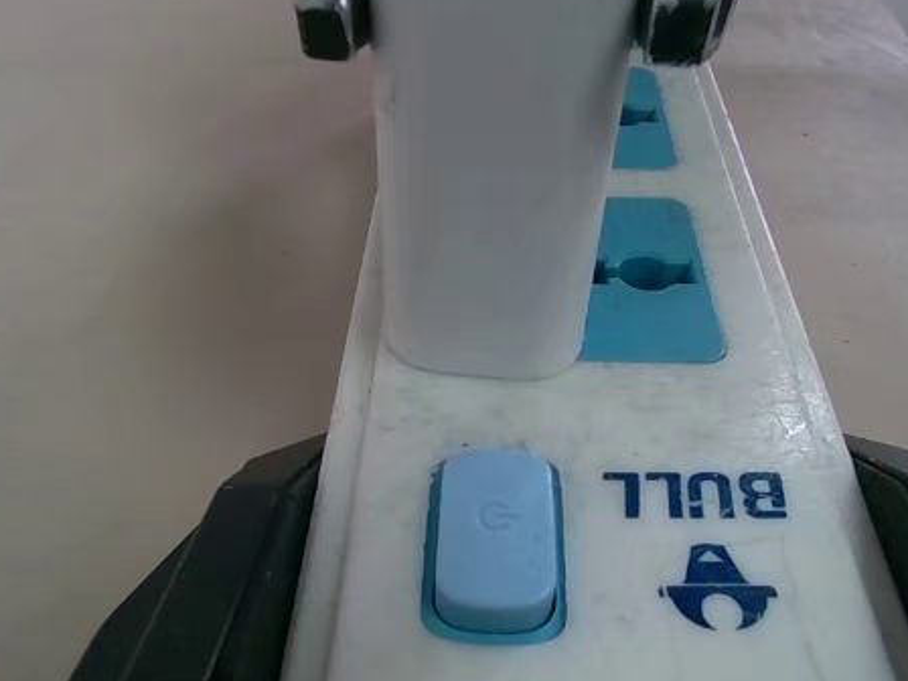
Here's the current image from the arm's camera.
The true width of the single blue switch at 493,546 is 1.3 cm.
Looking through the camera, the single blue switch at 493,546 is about 7.4 cm away.
